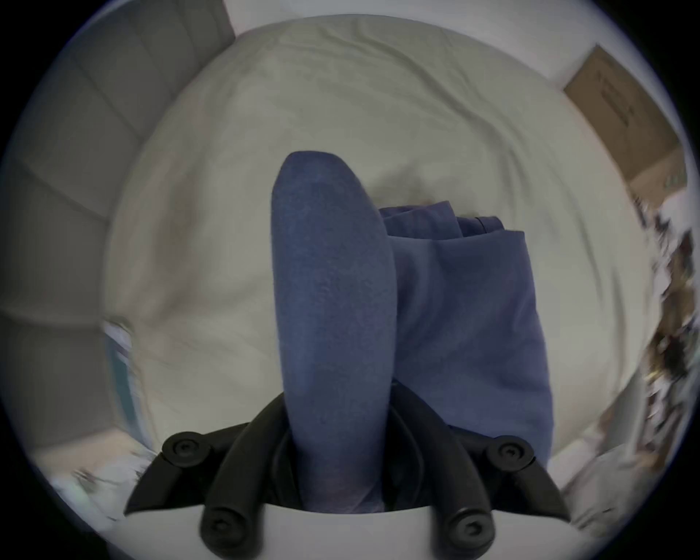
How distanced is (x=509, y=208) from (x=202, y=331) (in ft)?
0.96

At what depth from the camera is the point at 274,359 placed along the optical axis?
0.14 m

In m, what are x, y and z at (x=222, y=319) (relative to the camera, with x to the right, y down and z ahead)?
(-0.098, 0.030, 0.139)

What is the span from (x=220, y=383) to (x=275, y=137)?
0.23 metres

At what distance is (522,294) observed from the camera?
13.2cm

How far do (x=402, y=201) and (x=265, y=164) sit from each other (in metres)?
0.12

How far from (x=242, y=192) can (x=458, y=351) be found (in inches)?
8.43

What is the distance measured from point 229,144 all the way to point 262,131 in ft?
0.13

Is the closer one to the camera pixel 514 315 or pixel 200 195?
pixel 514 315

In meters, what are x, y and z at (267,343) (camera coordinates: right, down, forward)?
(-0.059, 0.045, 0.136)

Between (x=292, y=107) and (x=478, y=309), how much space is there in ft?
0.88

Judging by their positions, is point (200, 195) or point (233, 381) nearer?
point (233, 381)

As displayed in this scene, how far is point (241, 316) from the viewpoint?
0.457 ft

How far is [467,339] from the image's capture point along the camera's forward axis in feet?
0.43

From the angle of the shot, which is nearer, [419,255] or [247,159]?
[419,255]

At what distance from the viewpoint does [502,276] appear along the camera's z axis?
0.444 ft

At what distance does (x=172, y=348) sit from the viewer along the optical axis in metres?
0.14

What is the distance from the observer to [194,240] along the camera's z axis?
0.15 metres

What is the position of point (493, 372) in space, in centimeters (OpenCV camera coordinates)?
(11.3, 7.2, 12.7)

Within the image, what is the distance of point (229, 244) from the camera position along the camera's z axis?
0.482 ft

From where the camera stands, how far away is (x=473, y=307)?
0.13m
